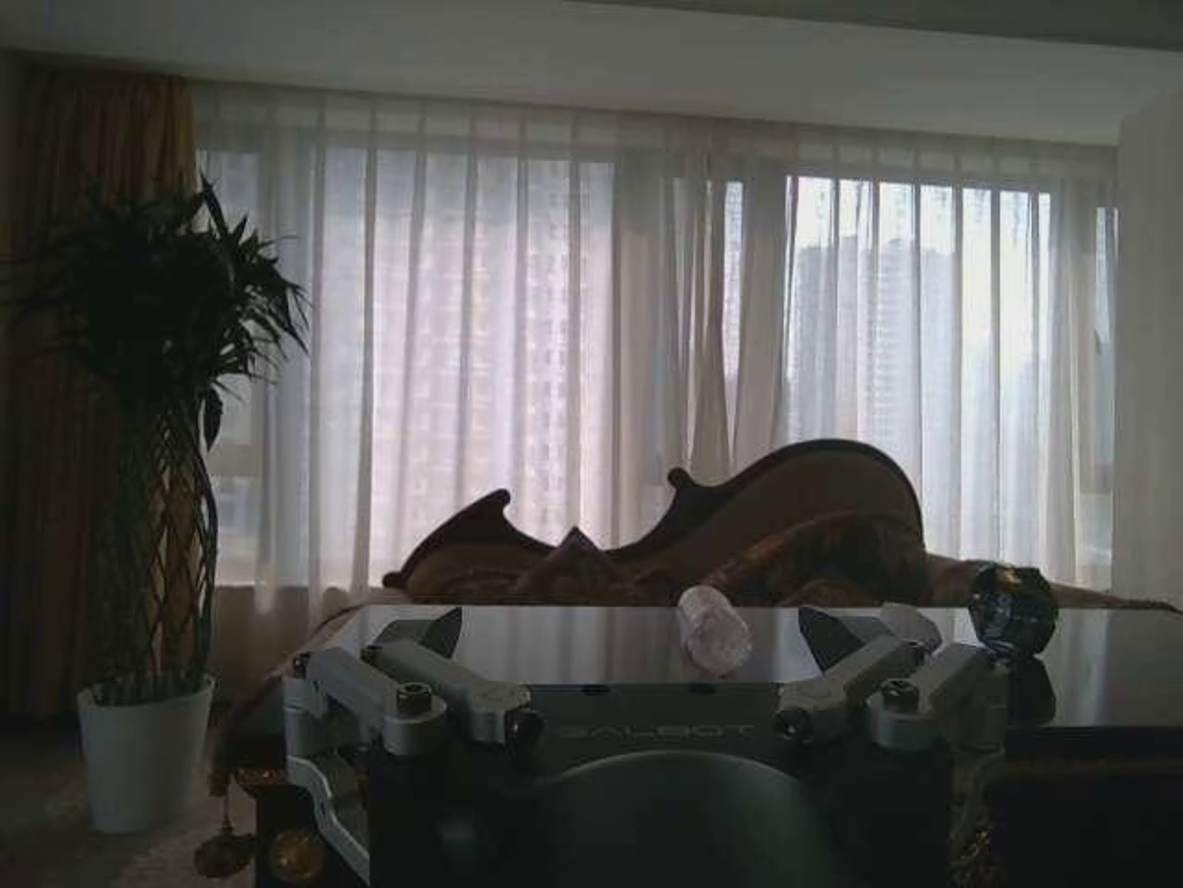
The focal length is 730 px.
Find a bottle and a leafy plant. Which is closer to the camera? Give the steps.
Bottle: at (716, 637), depth: about 72.7 cm
Leafy plant: at (170, 300), depth: about 188.3 cm
Compare the depths: 72.7 < 188.3
Closer to the camera: bottle
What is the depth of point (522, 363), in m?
2.800
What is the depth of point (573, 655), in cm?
74.9
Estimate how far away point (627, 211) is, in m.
2.839
